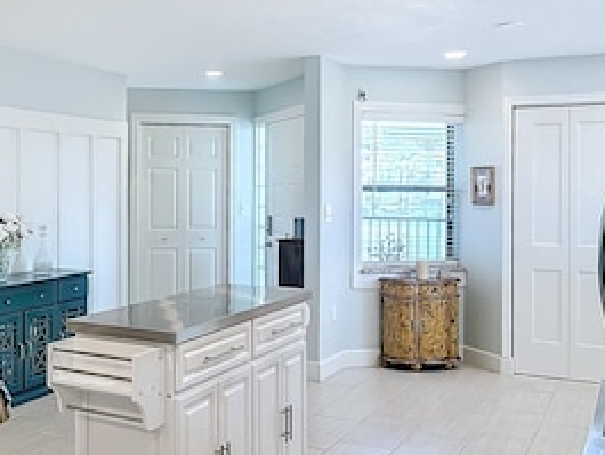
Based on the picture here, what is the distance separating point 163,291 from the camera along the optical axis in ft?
26.1

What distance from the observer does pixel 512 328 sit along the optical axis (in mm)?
6490

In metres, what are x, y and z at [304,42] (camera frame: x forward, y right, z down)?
(5.40, 0.00, -1.26)

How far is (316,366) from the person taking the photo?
6005mm

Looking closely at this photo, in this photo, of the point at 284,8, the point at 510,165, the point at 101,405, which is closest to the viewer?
the point at 101,405

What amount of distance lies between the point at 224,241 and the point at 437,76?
101 inches

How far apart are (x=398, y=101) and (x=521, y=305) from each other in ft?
6.05

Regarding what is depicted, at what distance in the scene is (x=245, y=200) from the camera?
7.96 metres

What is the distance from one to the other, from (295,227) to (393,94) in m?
1.70

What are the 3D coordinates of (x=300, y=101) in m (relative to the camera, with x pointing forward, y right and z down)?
(7.06, -0.04, -1.12)

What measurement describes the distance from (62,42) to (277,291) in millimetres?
2509

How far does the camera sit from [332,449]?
4409mm

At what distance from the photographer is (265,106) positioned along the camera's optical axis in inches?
305

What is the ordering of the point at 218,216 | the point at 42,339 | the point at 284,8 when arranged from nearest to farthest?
the point at 284,8, the point at 42,339, the point at 218,216

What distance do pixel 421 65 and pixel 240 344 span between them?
12.7 ft

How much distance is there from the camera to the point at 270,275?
316 inches

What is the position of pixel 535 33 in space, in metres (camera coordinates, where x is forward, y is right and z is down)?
(5.28, 1.44, -1.24)

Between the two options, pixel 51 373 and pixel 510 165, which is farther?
pixel 510 165

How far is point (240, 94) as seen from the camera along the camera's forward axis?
7.89m

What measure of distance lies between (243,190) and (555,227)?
2.96m

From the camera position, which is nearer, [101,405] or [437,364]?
[101,405]

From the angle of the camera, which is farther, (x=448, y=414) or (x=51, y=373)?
(x=448, y=414)

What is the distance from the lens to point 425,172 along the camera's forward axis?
682cm
